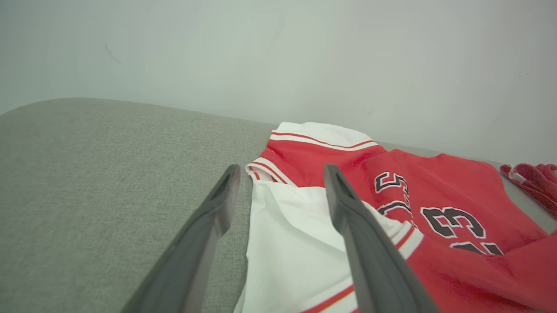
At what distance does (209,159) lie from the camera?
0.220 metres

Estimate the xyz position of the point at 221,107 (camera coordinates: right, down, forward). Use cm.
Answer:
(-12.0, -12.8, 45.2)

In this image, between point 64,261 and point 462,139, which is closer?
point 64,261

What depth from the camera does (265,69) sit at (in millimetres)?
420

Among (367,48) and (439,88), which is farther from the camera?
(439,88)

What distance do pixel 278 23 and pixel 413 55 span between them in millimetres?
294

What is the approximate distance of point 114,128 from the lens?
0.231 m

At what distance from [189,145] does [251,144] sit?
0.073 meters

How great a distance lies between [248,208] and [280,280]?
0.206 feet

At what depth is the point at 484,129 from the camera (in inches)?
22.46

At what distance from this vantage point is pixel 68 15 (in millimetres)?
327

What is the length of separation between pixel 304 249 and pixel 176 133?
195 mm

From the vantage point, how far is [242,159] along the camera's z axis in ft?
0.763

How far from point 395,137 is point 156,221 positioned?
57.8 cm

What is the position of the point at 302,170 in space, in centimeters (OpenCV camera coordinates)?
(2.8, 0.4, 23.0)

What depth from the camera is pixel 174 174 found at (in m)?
0.193

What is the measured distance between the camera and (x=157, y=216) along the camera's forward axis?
15.7cm

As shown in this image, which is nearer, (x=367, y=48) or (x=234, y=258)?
(x=234, y=258)

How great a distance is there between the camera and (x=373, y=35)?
1.327 feet

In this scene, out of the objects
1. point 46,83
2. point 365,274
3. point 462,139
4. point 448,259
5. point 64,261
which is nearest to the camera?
point 365,274

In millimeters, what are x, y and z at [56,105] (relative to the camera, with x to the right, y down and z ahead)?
(-276, -77, 249)

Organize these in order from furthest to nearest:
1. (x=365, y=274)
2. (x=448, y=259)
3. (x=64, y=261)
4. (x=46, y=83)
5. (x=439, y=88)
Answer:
(x=439, y=88) > (x=46, y=83) > (x=448, y=259) > (x=64, y=261) > (x=365, y=274)

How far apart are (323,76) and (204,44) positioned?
9.46 inches
